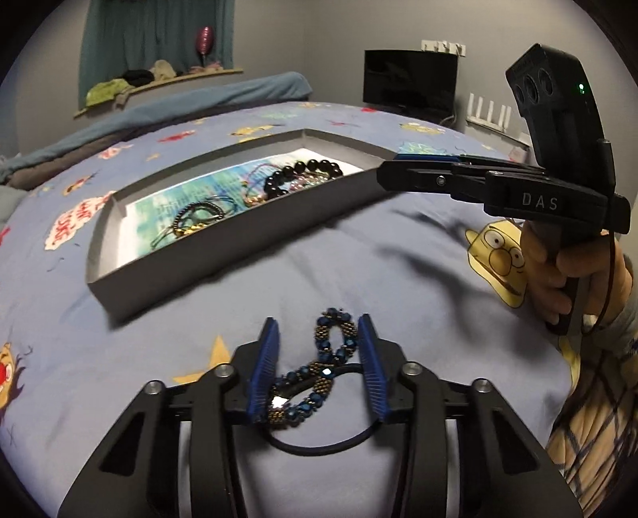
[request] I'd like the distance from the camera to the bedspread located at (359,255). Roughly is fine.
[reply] ~7 in
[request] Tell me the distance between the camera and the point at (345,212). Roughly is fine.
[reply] ~8 in
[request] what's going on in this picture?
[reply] a black gripper with blue pads is around a dark beaded bracelet on a bed, with a tray of jewelry behind it and a person's hand holding another device on the right.
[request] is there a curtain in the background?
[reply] yes, there's a teal curtain hanging at the back.
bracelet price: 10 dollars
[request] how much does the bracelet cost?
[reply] 10 dollars
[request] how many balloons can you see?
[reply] there's one balloon, near the curtain.
